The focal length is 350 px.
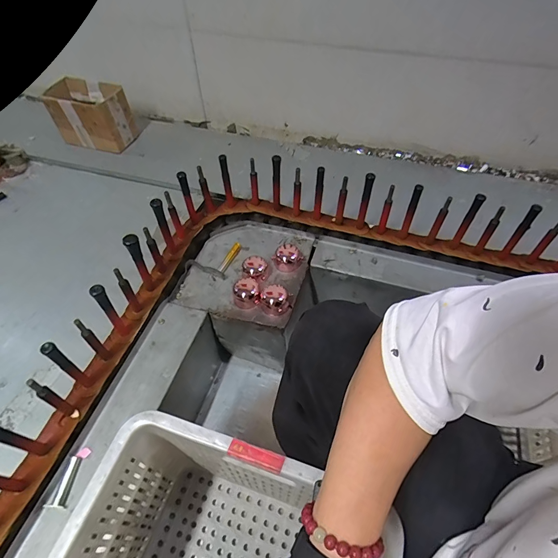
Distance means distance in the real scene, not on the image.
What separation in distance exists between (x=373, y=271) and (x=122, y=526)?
61.7cm

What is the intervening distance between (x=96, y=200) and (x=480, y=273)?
94.0 centimetres

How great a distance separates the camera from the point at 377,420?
29.3 cm

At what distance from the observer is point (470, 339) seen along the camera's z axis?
244 millimetres

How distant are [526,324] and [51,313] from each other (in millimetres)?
794

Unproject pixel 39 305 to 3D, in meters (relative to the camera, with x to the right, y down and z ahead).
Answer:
(-0.494, 0.054, 0.726)

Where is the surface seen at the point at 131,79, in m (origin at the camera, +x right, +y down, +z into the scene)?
(-0.451, -0.610, 1.073)

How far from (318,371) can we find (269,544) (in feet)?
1.465

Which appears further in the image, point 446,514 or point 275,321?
point 275,321

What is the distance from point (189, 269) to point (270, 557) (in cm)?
55.1

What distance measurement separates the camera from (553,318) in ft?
0.672

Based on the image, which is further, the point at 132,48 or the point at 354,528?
the point at 132,48

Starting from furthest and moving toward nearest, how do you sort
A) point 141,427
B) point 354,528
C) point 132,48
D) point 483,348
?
point 132,48 → point 141,427 → point 354,528 → point 483,348

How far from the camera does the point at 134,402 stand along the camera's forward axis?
0.604 meters

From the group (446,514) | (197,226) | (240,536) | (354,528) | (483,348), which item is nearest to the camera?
(483,348)

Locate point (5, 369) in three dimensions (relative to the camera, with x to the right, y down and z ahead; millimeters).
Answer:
(-494, 164, 634)

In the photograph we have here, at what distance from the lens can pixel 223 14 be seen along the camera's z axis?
34.15 inches

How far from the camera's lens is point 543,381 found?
0.688 ft

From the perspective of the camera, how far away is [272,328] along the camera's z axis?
0.686 m

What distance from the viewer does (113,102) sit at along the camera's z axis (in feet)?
3.130

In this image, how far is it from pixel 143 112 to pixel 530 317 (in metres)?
1.253

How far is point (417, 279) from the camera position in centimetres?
74.7

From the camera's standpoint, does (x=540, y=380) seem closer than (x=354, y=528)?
Yes
